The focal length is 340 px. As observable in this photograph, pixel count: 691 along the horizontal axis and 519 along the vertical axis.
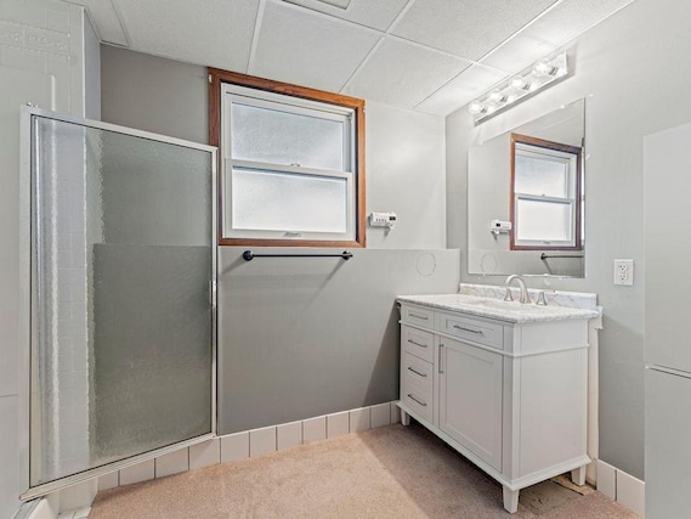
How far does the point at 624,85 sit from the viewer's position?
64.0 inches

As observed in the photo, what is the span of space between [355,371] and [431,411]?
1.81ft

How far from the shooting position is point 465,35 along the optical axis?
1757 mm

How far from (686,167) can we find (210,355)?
7.10 ft

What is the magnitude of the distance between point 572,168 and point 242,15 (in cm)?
188

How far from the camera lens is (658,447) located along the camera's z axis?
3.62 feet

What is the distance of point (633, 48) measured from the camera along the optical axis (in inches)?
62.5

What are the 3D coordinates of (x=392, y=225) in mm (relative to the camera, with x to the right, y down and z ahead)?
(348, -250, 2490)

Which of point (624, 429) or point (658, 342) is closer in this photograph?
point (658, 342)

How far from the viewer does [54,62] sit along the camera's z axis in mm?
1504

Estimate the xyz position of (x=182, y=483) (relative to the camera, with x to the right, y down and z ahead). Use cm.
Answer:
(-86, 119, 176)

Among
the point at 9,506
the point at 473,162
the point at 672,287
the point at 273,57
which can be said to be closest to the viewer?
the point at 672,287

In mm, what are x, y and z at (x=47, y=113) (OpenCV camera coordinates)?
(-1242, -607, 1373)

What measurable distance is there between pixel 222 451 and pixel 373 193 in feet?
6.28

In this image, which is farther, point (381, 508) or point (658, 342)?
point (381, 508)

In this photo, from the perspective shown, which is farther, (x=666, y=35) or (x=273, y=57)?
(x=273, y=57)

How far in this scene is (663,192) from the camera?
3.59 ft

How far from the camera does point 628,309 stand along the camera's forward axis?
1.59 m

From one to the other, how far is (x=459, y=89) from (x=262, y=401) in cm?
242

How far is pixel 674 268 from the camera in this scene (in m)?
1.07

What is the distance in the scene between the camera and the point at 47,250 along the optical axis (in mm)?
1432

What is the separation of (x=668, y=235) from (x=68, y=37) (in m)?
2.52

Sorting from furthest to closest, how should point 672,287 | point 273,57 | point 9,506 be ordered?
point 273,57, point 9,506, point 672,287
